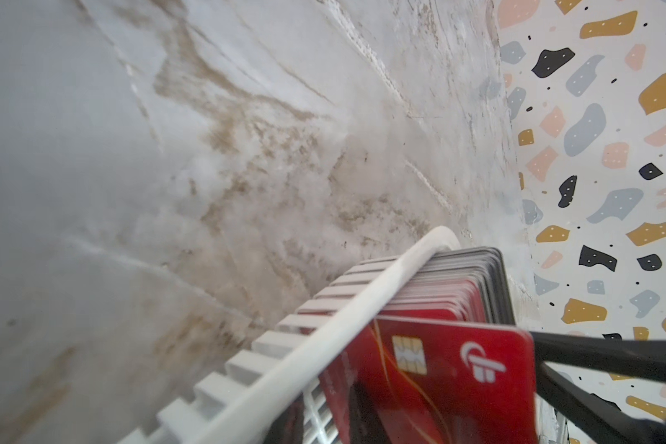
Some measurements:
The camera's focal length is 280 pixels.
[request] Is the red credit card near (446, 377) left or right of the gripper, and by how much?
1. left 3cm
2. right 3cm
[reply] 2. right 3cm
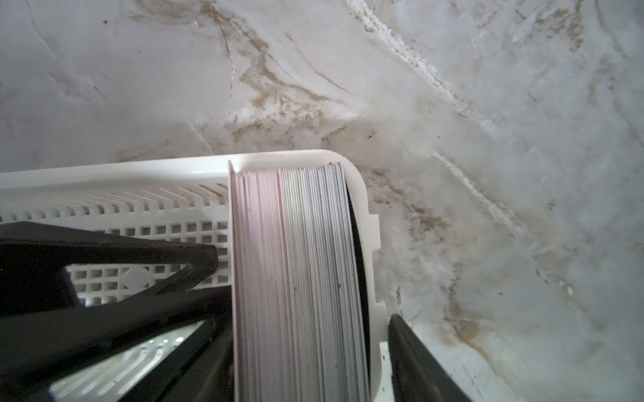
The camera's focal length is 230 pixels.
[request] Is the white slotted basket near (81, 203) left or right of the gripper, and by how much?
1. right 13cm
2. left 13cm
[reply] 2. left 13cm
